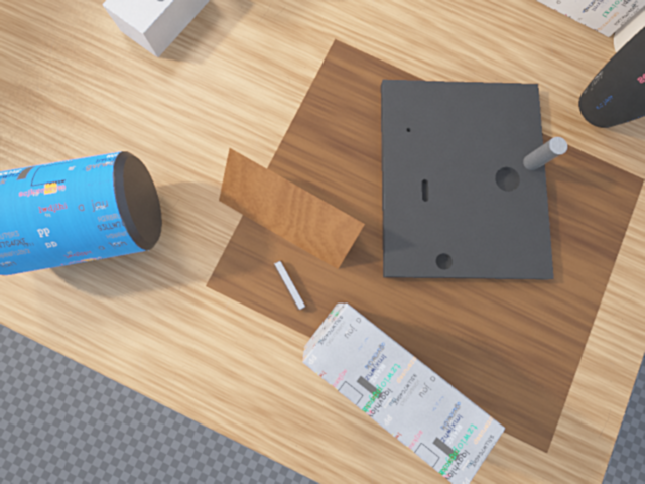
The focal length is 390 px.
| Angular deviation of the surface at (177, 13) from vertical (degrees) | 0 |
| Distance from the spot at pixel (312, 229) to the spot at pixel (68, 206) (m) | 0.17 |
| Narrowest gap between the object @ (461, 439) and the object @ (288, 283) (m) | 0.02 |
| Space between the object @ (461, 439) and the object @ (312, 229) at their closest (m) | 0.03 |
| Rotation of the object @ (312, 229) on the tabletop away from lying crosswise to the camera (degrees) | 30 |
